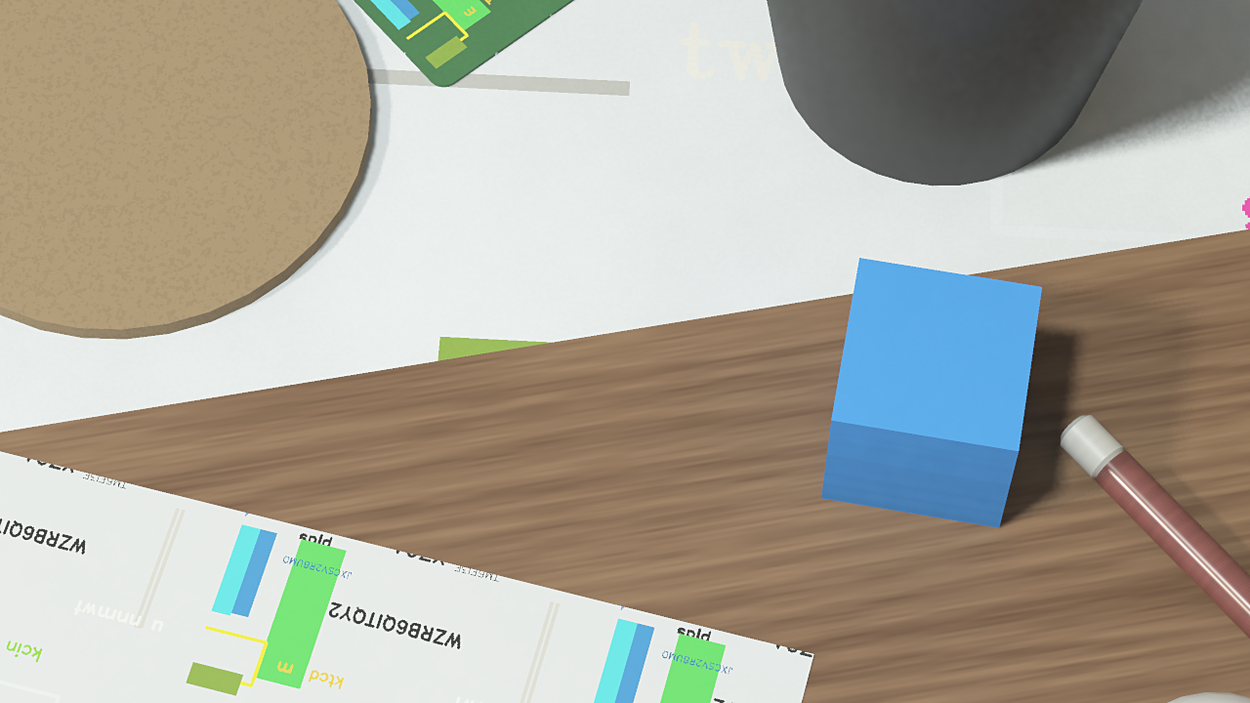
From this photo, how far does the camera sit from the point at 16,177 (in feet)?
1.99

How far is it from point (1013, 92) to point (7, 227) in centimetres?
19.1

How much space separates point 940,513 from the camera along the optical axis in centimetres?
57.6

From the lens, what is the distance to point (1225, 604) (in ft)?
1.85

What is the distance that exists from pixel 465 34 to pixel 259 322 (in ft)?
0.24

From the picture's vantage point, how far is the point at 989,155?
599mm

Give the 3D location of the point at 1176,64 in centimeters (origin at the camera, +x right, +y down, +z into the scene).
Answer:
(10.8, -5.6, 62.3)

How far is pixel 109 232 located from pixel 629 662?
5.15 inches

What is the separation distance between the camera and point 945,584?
0.57m

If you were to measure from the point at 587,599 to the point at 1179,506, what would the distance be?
108 millimetres

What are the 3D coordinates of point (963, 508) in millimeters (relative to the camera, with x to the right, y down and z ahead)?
(61, 28, 573)

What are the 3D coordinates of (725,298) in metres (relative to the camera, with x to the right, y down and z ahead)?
(0.019, -0.010, 0.600)

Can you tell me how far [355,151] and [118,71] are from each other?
5.0 centimetres

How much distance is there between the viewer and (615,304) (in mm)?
599

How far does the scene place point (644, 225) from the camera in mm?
607

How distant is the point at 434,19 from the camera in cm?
62.7

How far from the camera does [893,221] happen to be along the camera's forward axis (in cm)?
60.7

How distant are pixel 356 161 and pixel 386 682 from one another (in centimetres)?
10.6
